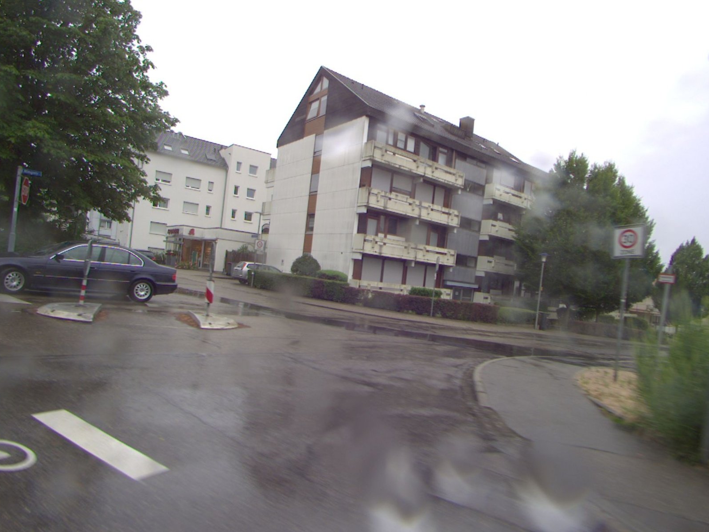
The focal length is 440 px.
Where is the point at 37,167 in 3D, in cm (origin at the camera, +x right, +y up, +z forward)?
(-1235, 368, 1747)

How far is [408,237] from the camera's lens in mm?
29680

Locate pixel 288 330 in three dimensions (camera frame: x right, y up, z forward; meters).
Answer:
(-1.60, -1.50, 10.62)

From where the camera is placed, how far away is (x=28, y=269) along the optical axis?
10178 mm

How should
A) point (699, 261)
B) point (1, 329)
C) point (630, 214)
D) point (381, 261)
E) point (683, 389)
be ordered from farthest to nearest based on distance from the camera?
point (699, 261) → point (630, 214) → point (381, 261) → point (1, 329) → point (683, 389)

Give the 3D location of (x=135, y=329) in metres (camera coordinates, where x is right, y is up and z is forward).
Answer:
(-3.98, -1.12, 8.02)

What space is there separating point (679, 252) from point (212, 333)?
54.9 m

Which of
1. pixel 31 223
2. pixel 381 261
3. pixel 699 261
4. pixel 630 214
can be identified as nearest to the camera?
pixel 31 223

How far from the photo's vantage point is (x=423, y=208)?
30293 mm

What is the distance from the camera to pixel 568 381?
7.80 metres

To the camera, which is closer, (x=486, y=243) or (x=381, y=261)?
(x=381, y=261)

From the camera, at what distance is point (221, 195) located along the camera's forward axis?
55361 millimetres

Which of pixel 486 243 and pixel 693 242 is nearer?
pixel 486 243

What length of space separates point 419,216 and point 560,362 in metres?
19.0

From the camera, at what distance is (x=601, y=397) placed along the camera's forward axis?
21.9 feet

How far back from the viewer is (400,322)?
17479 mm

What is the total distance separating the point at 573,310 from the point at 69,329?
37728mm

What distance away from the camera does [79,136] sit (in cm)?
1809

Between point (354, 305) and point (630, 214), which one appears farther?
point (630, 214)

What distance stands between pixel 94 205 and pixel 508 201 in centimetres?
2803

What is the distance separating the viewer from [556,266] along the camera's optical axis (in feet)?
93.6

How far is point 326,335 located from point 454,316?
41.7 ft

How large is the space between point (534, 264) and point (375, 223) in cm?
1143
